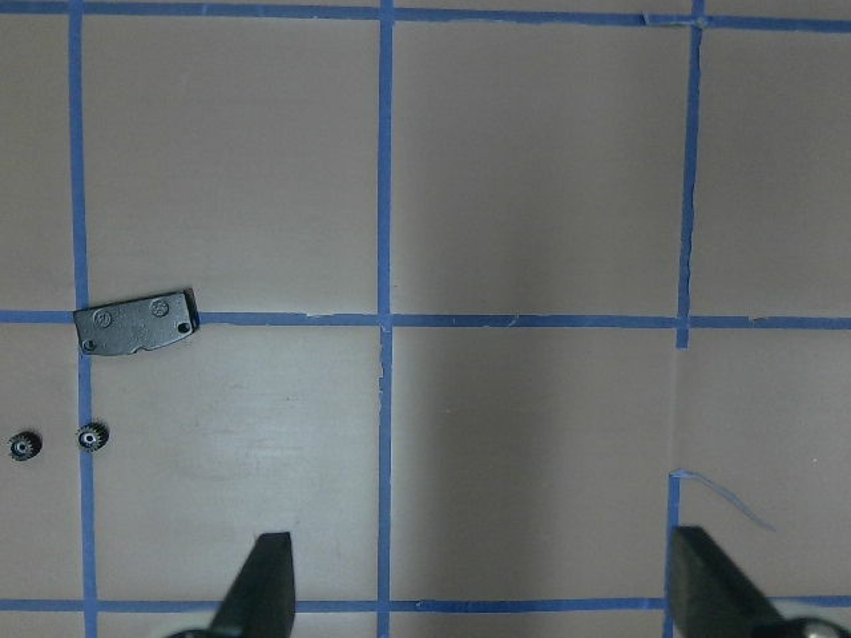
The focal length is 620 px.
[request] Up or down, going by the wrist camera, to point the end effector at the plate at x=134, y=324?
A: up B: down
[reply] A
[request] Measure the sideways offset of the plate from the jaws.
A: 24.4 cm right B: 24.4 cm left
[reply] B
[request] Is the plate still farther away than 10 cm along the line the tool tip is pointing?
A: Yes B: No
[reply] A
